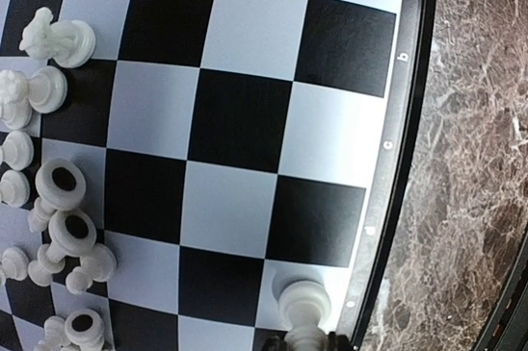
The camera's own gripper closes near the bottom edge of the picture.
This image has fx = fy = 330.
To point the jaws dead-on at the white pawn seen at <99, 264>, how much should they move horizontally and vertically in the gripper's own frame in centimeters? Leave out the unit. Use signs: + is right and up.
-7.7, 1.4

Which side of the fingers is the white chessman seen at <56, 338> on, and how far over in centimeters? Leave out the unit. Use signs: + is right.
-11.2

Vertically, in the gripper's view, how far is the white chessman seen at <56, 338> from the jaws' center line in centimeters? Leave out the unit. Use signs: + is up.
-2.5

